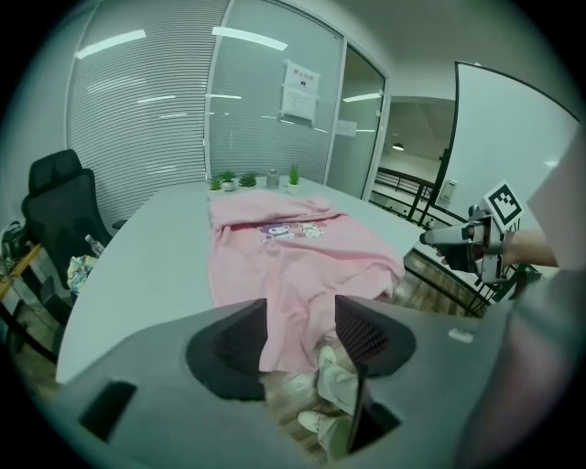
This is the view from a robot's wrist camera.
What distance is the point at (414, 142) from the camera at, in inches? That's 136.7 in.
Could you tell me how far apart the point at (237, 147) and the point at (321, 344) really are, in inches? Roughly 44.6 in in a straight line.
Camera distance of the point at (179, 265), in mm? It's about 202 mm away.
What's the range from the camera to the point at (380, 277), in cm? Roughly 21.3 cm from the viewpoint.
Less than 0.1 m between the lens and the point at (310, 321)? No.
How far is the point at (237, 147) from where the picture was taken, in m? The depth is 0.865 m.
